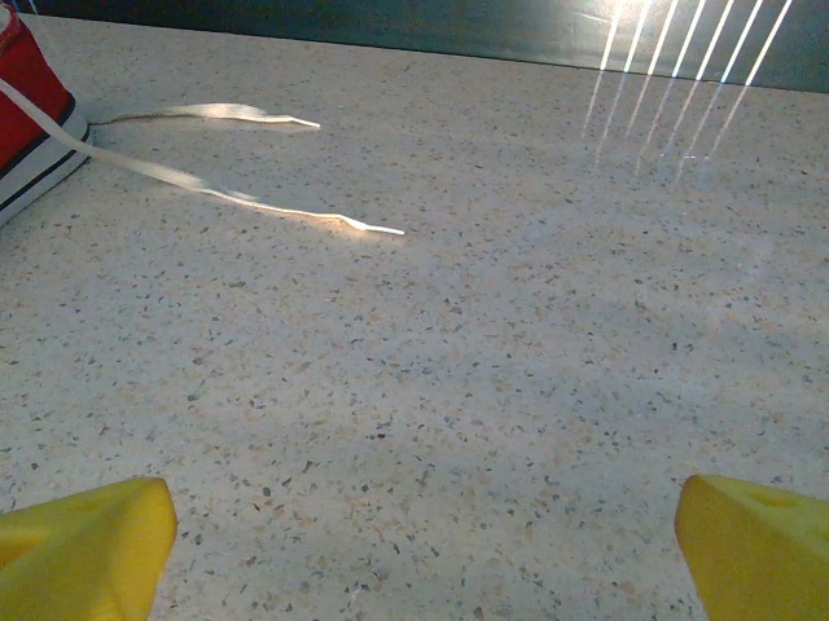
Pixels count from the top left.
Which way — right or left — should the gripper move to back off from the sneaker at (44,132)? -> right
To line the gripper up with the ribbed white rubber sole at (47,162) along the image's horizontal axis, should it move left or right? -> left
